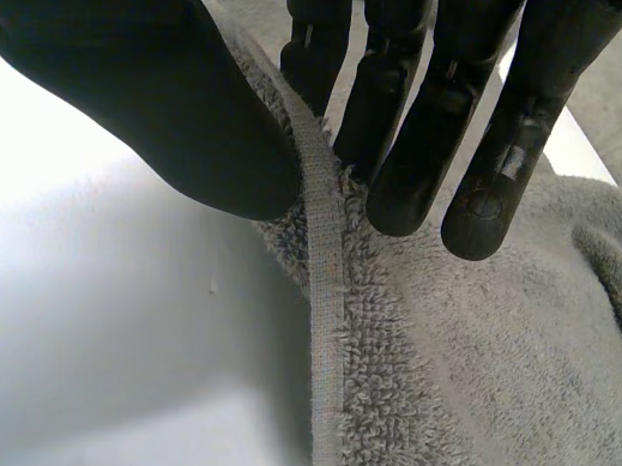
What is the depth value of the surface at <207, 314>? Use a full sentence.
The camera is separated from the surface at <207, 314> by 0.150 meters.
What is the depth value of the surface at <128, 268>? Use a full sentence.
The camera is separated from the surface at <128, 268> by 0.145 meters.
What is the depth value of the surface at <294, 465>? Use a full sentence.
The camera is separated from the surface at <294, 465> by 0.143 meters.
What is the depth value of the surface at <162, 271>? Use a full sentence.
The camera is separated from the surface at <162, 271> by 0.149 meters.
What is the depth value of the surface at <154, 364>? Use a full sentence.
The camera is separated from the surface at <154, 364> by 0.136 meters.
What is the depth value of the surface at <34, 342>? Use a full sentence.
The camera is separated from the surface at <34, 342> by 0.127 meters.
